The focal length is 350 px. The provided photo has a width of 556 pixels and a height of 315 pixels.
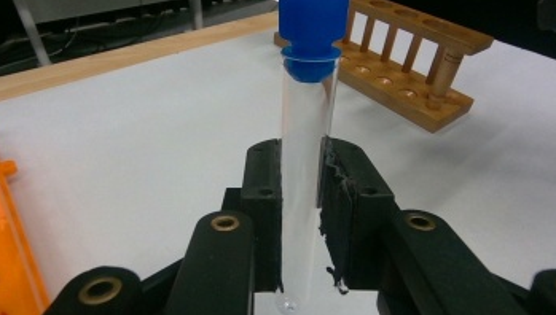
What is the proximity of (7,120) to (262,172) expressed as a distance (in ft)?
1.068

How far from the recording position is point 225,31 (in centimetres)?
53.1

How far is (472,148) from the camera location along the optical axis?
0.314 m

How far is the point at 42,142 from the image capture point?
0.929ft

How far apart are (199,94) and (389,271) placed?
0.310 m

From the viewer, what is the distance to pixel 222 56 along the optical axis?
422mm

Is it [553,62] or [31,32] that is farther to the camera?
[31,32]

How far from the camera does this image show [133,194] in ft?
0.808

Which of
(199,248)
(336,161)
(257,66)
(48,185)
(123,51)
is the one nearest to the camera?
(199,248)

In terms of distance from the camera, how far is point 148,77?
37.4 cm

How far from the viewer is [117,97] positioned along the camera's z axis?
34.0 centimetres

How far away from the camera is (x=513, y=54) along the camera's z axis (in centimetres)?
47.6

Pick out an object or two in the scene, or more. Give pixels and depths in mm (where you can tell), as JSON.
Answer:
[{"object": "blue cap", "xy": [314, 21], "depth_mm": 64}, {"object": "clear test tube", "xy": [303, 174]}, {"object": "wooden rack", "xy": [400, 62]}]

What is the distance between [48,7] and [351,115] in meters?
1.575

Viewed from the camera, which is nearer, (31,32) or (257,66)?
(257,66)

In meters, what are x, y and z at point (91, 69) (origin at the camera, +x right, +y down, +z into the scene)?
(-0.230, -0.109, 0.420)

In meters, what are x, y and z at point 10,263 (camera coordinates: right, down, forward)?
(-0.119, 0.047, 0.150)

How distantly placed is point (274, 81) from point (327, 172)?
306 mm
